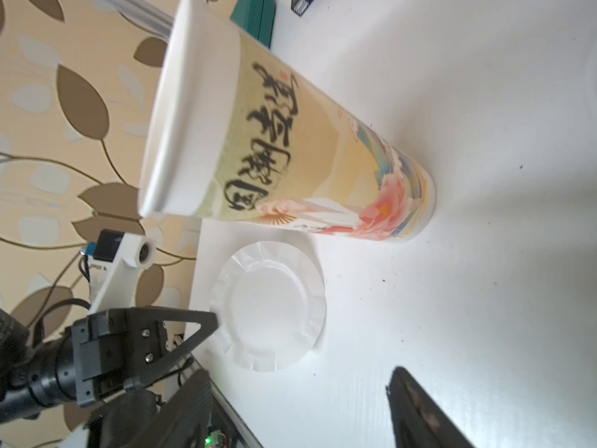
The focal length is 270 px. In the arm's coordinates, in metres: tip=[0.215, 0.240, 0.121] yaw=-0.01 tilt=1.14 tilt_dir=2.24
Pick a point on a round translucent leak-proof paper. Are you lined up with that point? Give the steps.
Round translucent leak-proof paper: pixel (266, 294)
Going straight down, the gripper lands at: (451, 363)
Error right in the image ≈ -0.205 m
Error up in the image ≈ 0.055 m
Image right, in the arm's axes = (cos(yaw), sin(yaw)) = (cos(-0.01), sin(-0.01)) = (1.000, -0.010)
Image up, in the arm's axes = (-sin(yaw), cos(yaw)) = (0.010, 1.000)
Move = error right · image right + error up · image up = -0.205 · (1.000, -0.010) + 0.055 · (0.010, 1.000) = (-0.204, 0.057) m
Target = tip + move = (0.215, 0.240) + (-0.204, 0.057) = (0.011, 0.297) m
Distance to move = √((-0.204)² + 0.057²) = 0.212 m
Lined up (within 0.02 m)? 0.212 ≥ 0.02, so no
